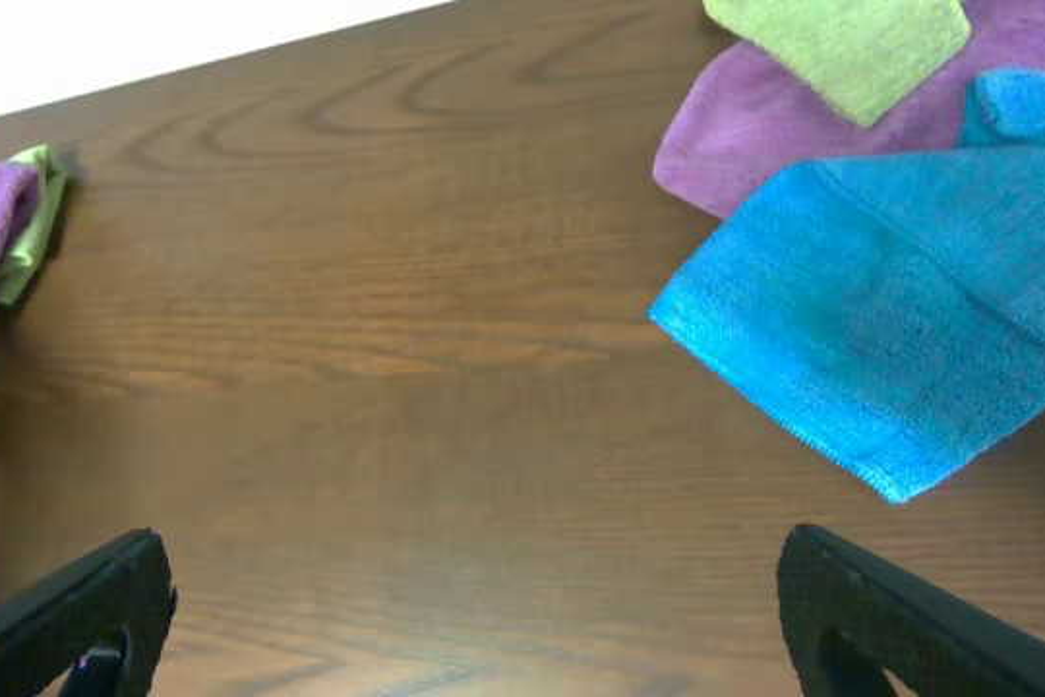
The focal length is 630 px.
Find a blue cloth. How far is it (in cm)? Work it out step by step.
Location: (877, 301)
Opposite edges: (839, 159), (1032, 416)
Span in pixels = √((1032 − 839)² + (416 − 159)²) = 321 px
Actual span ≈ 16.4 cm
Distance = focal length × actual span ÷ span in pixels = 630 × 16.4 ÷ 321 = 32.2 cm
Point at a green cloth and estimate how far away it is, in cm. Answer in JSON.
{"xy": [20, 262], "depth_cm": 55.3}
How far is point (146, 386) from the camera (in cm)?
49.3
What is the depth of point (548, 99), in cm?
48.1
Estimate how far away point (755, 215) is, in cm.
37.4
